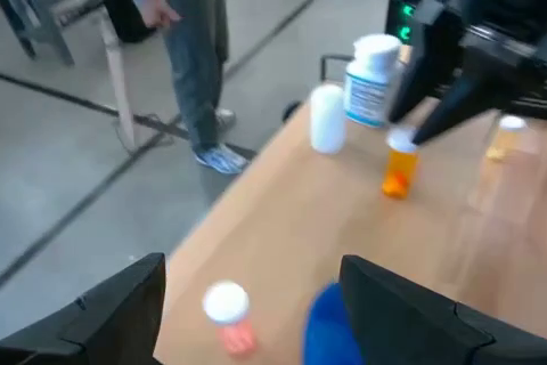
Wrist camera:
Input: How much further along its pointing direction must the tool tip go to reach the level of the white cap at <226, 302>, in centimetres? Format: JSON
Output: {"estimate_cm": 9.3}
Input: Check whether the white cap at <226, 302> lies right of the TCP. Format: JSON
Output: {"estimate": false}
